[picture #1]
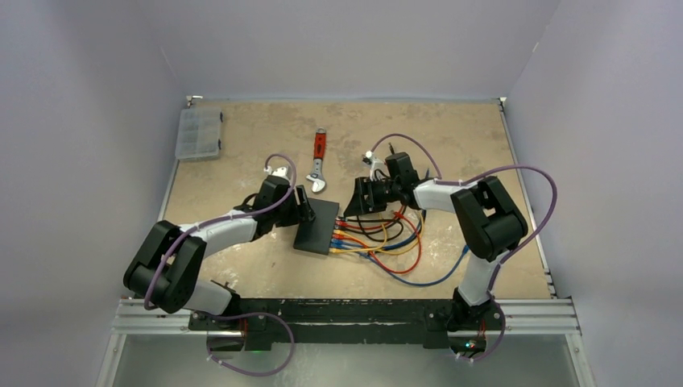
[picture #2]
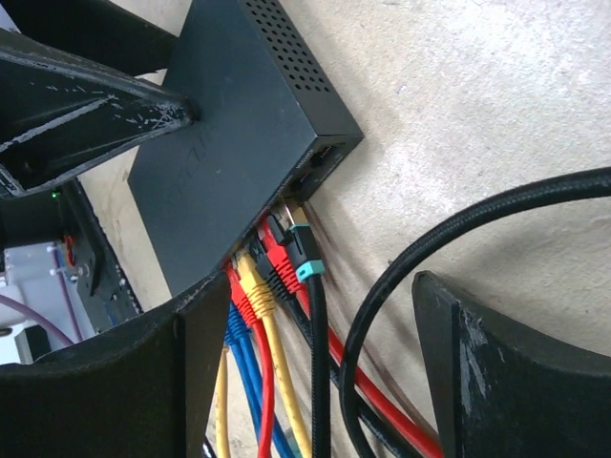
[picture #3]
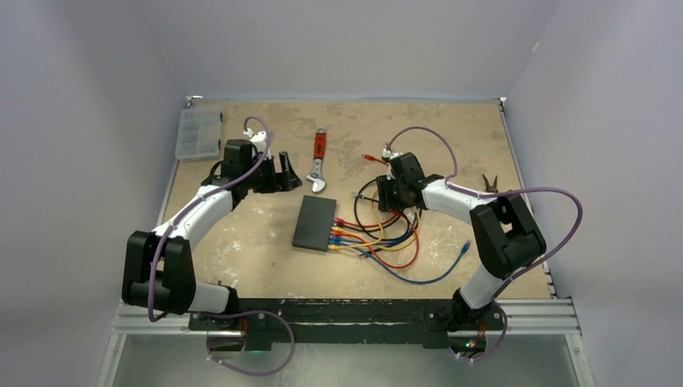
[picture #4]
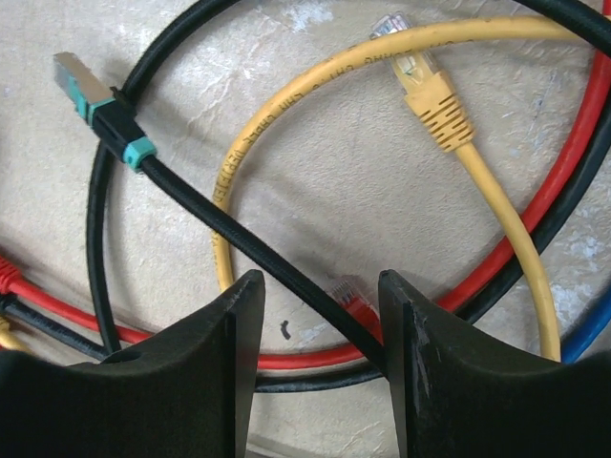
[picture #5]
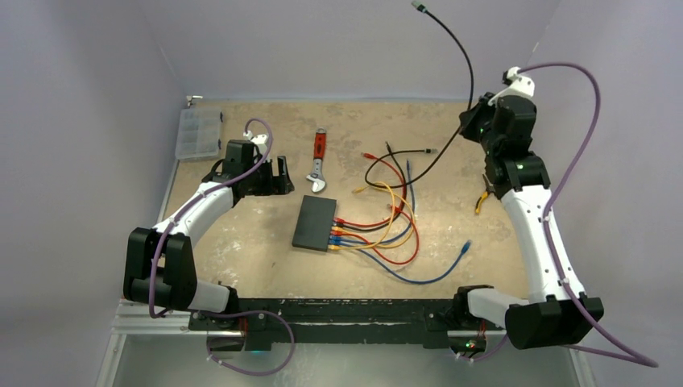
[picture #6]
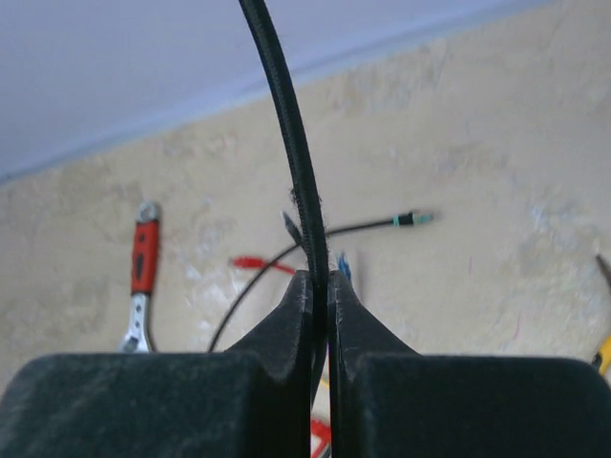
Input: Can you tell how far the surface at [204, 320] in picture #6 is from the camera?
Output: 20.5 inches
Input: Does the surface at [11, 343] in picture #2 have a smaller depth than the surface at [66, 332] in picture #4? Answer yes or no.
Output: no
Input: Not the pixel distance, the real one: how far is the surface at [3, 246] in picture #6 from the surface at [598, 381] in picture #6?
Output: 33.9 inches
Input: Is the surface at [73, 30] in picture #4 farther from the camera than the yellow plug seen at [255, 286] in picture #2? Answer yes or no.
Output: no
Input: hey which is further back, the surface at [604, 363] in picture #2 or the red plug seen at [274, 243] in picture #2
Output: the red plug seen at [274, 243] in picture #2
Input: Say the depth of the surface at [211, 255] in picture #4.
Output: 6.6 inches
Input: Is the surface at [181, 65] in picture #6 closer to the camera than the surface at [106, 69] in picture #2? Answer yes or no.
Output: no
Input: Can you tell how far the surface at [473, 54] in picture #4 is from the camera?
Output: 4.9 inches
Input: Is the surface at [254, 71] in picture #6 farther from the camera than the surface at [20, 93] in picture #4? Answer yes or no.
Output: yes
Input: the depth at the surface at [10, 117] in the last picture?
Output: 25.8 inches
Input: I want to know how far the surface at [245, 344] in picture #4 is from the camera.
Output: 4.4 inches
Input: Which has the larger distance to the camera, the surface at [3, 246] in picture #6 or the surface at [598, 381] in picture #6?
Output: the surface at [3, 246] in picture #6
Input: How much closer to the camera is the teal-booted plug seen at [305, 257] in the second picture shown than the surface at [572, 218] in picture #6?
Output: 9.1 inches
